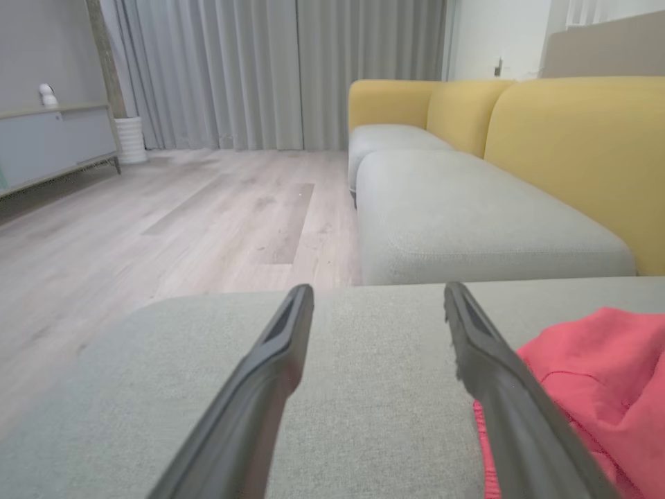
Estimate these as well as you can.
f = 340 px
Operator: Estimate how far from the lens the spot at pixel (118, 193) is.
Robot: About 2317 mm
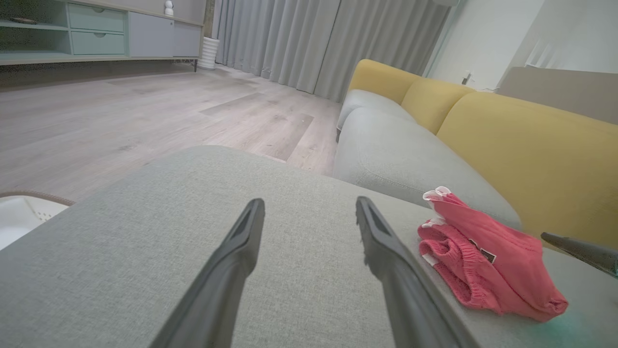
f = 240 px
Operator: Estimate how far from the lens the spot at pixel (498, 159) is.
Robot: About 959 mm
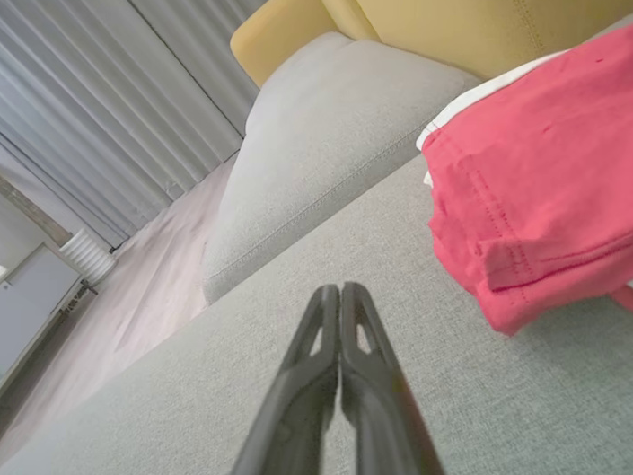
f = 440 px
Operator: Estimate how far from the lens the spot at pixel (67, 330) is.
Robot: About 2870 mm
